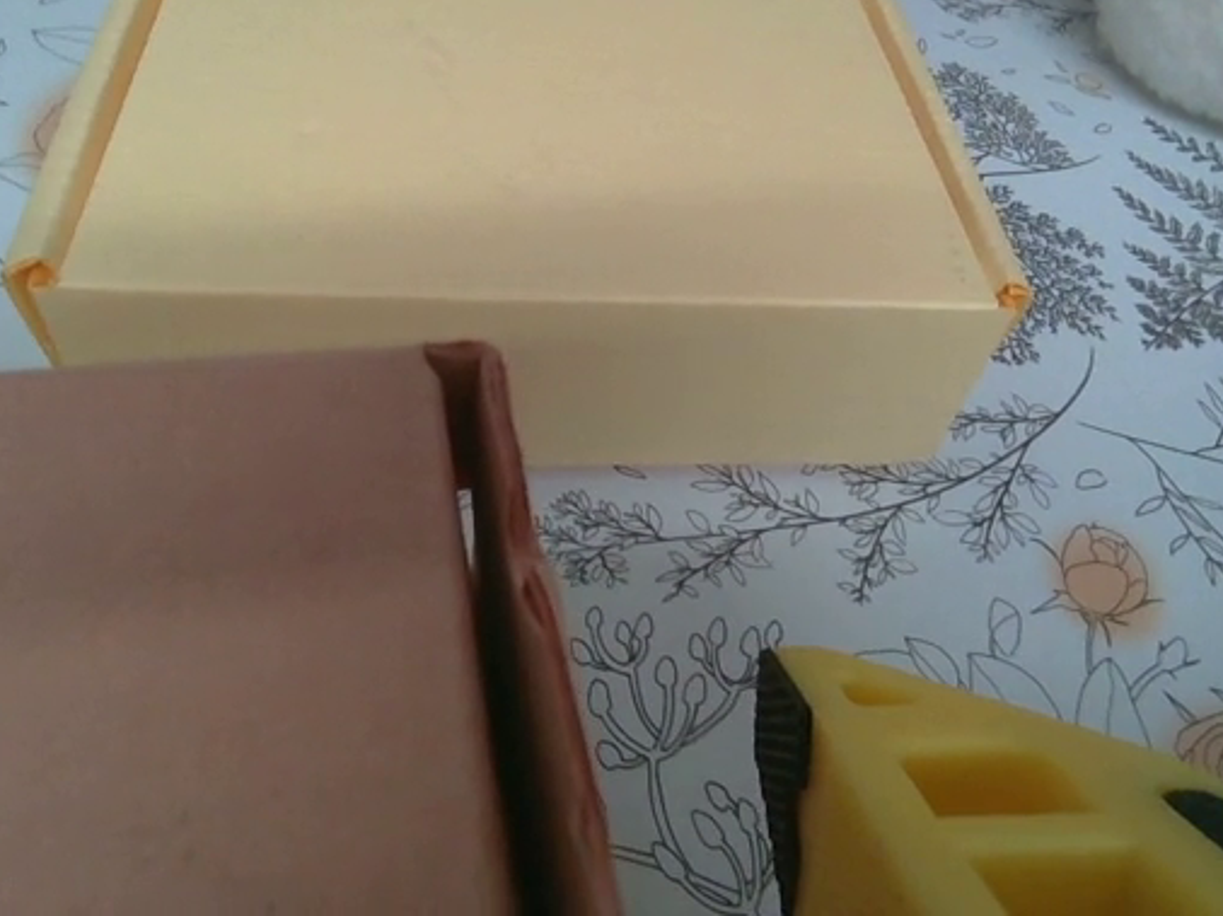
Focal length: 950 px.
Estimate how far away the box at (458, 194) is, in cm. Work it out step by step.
Actual size ≈ 15.1 cm
Endpoints: (48, 156), (1006, 245)
Apparent size = √((1006 − 48)² + (245 − 156)²) = 962 px
Distance = focal length × actual size ÷ apparent size = 950 × 15.1 ÷ 962 = 14.9 cm
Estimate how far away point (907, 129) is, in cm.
17.4
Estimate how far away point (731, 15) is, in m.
0.19
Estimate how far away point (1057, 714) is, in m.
0.15
